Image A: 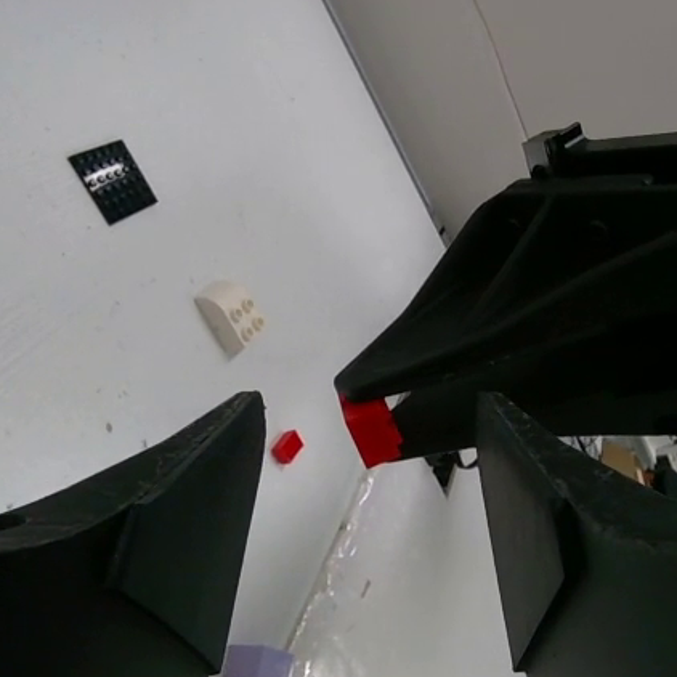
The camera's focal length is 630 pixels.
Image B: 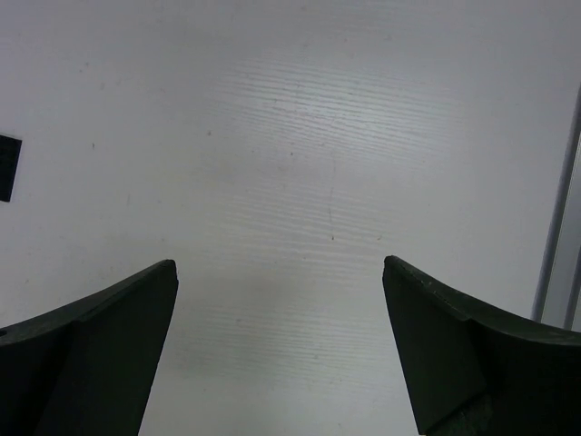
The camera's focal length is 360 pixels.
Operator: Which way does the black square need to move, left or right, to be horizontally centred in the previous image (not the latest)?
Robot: Right.
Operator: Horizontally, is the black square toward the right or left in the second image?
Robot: Left.
